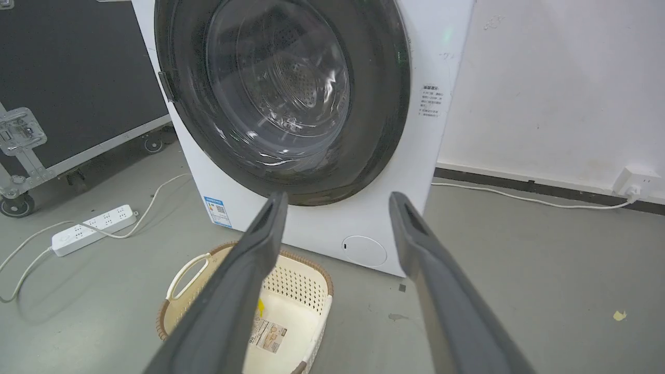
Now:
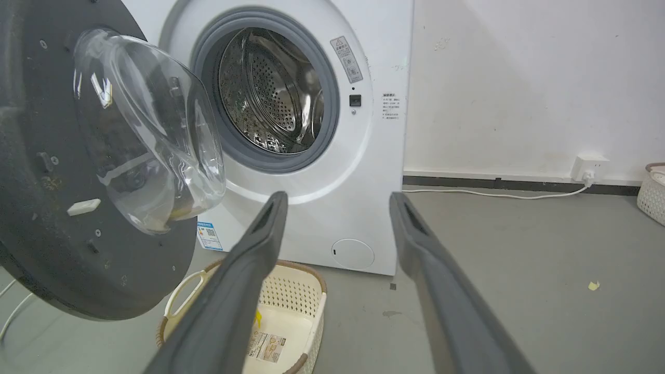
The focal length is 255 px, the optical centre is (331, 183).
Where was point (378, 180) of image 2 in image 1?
[403, 181]
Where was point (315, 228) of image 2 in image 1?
[327, 220]
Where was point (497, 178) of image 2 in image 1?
[530, 181]
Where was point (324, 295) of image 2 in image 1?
[330, 297]
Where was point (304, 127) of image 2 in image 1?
[326, 104]
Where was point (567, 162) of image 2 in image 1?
[612, 172]
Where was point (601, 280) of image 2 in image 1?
[628, 311]
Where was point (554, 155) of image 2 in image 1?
[599, 163]
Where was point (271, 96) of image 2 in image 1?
[293, 67]
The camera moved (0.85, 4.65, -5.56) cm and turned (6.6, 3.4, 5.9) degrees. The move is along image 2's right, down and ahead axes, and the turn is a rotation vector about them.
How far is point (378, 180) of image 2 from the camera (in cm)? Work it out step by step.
Match in image 1: (403, 181)
Lens distortion: small
Without the rotation = (403, 181) rotated by (-6.6, -3.4, -5.9) degrees = (388, 204)
Shift in y = 204 − 180 = 24 px
Pixels from centre = 204 − 183 = 21 px
Depth = (focal length × move down − pixels from centre × move ahead) / shift = (255 × 4.65 − 21 × (-5.56)) / 24 = (1185.75 − (-116.76)) / 24 = 1302.51 / 24 = 54.3 cm
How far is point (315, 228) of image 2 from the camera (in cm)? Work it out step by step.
Match in image 1: (327, 220)
Lens distortion: small
Without the rotation = (327, 220) rotated by (-6.6, -3.4, -5.9) degrees = (317, 252)
Shift in y = 252 − 228 = 24 px
Pixels from centre = 252 − 183 = 69 px
Depth = (focal length × move down − pixels from centre × move ahead) / shift = (255 × 4.65 − 69 × (-5.56)) / 24 = (1185.75 − (-383.64)) / 24 = 1569.39 / 24 = 65.4 cm
